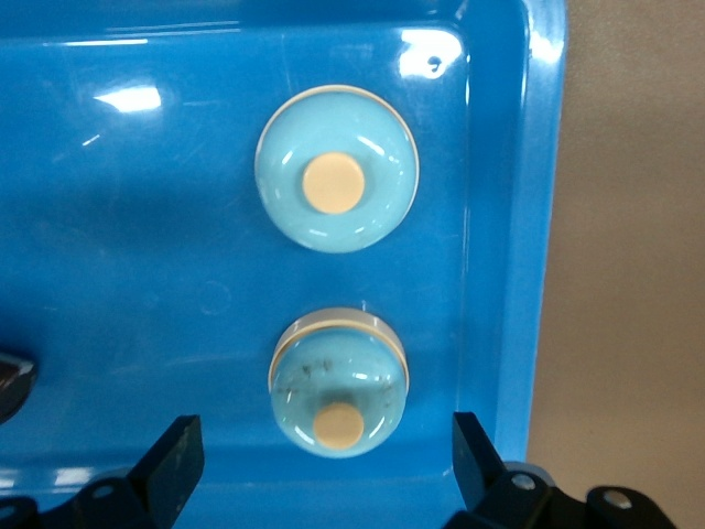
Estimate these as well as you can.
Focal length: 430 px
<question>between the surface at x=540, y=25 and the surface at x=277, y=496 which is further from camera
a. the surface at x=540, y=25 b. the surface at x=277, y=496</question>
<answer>b. the surface at x=277, y=496</answer>
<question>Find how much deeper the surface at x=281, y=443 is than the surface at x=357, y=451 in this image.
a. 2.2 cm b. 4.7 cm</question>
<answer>b. 4.7 cm</answer>
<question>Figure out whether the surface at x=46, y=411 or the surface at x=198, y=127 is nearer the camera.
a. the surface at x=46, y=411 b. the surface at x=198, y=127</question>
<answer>b. the surface at x=198, y=127</answer>
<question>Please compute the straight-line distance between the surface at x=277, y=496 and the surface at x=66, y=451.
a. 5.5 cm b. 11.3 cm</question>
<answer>b. 11.3 cm</answer>
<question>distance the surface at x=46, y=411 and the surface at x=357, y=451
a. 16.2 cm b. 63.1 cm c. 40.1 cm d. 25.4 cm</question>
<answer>a. 16.2 cm</answer>
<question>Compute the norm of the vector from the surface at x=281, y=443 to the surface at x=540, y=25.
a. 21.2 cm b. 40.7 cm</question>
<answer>a. 21.2 cm</answer>
